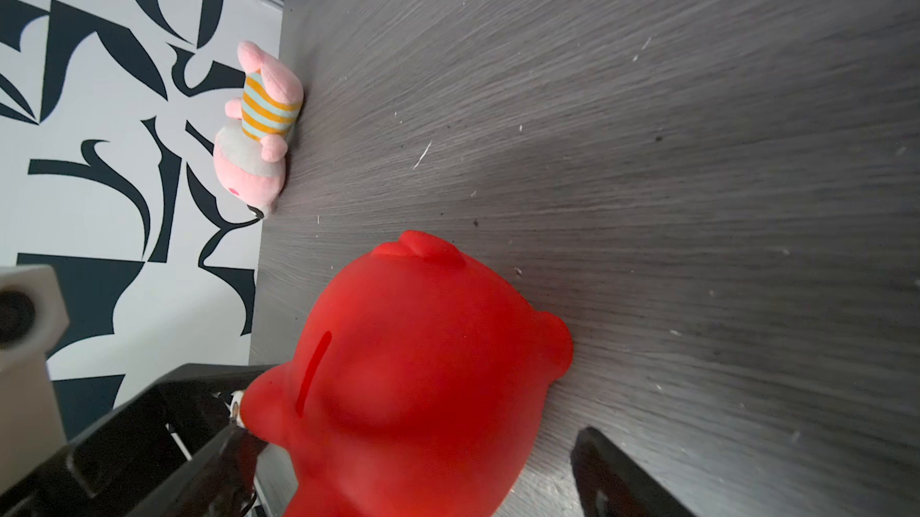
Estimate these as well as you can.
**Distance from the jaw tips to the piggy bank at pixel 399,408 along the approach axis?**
8 mm.

